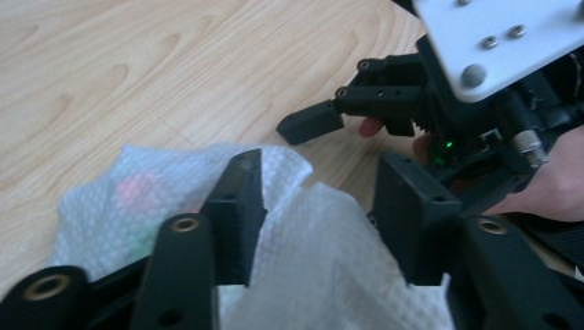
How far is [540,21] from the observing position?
9.0 centimetres

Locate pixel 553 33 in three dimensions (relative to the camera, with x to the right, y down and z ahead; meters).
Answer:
(0.077, -0.039, 0.088)

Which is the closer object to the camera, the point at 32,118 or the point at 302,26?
the point at 32,118

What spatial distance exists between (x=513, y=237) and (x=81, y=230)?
0.528ft

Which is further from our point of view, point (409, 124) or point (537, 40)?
point (409, 124)

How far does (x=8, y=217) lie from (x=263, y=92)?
166 millimetres

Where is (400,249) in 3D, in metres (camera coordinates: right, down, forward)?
(0.032, 0.025, 0.088)

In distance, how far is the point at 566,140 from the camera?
138 millimetres

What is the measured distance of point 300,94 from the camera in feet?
0.778

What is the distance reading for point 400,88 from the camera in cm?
16.7

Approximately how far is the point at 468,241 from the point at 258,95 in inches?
7.31

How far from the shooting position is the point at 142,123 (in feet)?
0.628

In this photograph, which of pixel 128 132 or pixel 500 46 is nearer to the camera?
pixel 500 46

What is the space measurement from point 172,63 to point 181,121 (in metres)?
0.053

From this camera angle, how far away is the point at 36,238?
0.148 meters

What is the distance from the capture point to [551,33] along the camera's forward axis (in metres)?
0.088

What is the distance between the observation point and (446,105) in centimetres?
13.5

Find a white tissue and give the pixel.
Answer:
(324, 253)
